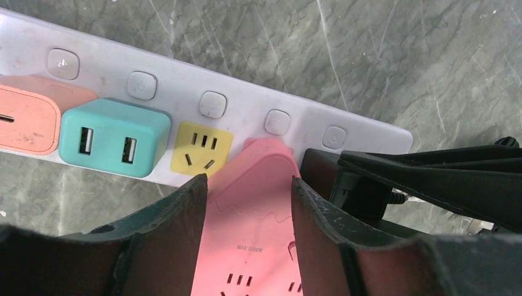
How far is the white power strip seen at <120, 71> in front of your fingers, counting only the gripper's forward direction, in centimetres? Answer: 4.7 cm.
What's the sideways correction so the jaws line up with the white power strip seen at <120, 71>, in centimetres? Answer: For the white power strip seen at <120, 71>: 7.4 cm left.
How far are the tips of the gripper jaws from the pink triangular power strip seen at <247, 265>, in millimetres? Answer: The pink triangular power strip seen at <247, 265> is 57 mm away.
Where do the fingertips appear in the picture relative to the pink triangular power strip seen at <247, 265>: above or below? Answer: The fingertips appear above the pink triangular power strip seen at <247, 265> in the picture.
